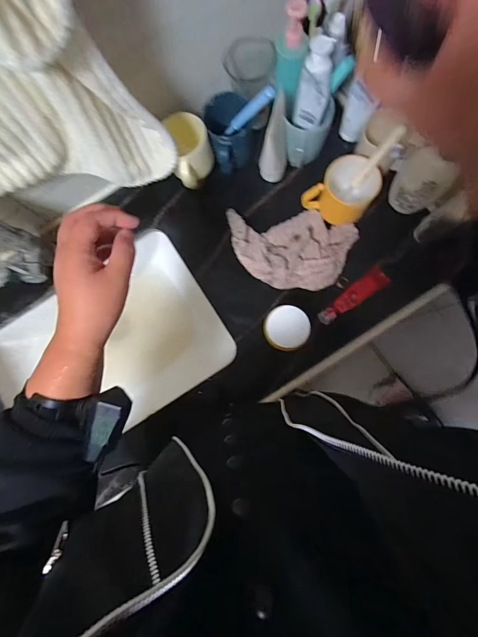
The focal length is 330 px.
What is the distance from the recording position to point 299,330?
1.736 ft

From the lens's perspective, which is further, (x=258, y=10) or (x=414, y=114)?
(x=258, y=10)

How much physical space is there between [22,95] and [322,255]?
471 millimetres

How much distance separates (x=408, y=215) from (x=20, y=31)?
0.567 meters

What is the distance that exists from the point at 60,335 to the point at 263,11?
21.58 inches

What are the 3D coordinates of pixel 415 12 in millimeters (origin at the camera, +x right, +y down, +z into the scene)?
(132, -230, 245)

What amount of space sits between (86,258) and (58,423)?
151 millimetres

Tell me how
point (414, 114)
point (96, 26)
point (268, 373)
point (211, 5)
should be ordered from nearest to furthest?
point (414, 114) → point (96, 26) → point (211, 5) → point (268, 373)

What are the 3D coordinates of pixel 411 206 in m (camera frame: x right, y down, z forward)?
(0.294, -0.191, 0.561)

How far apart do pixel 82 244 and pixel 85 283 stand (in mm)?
36

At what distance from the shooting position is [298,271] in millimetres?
573

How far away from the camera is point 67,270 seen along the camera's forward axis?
29.6 centimetres

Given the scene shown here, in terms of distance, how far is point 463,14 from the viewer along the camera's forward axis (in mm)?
200

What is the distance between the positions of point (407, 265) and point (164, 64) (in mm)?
511

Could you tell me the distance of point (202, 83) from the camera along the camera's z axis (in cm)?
53.3

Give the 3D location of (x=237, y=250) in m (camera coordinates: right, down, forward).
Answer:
(-0.002, -0.120, 0.580)

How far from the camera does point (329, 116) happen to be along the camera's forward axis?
53.8 cm

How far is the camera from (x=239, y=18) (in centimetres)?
48.7

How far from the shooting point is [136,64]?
0.469 meters

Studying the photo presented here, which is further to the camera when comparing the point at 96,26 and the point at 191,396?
the point at 191,396

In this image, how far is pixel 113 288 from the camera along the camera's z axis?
1.012 feet

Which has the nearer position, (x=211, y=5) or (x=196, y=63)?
(x=211, y=5)

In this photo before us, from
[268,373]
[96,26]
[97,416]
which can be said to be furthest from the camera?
[268,373]
